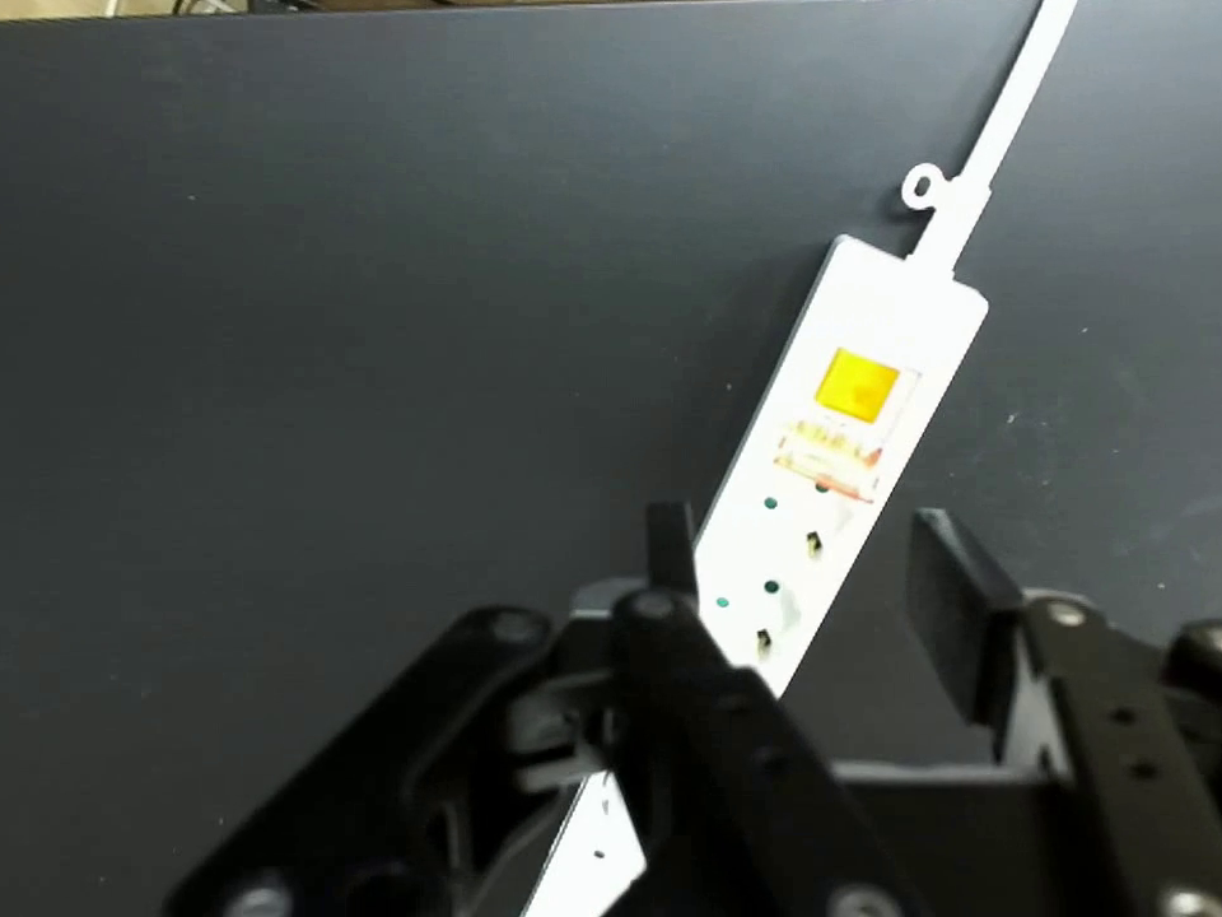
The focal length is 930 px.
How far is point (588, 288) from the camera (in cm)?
34.2
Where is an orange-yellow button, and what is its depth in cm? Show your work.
Pixel: (859, 380)
Opposite edges: (827, 372), (885, 399)
Apparent span = √((885 − 827)² + (399 − 372)²) = 64 px
True span ≈ 2.0 cm
Distance from the camera = focal length × true span / apparent span = 930 × 2.0 / 64 = 29.1 cm
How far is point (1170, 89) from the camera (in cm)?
29.3
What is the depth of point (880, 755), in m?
0.38
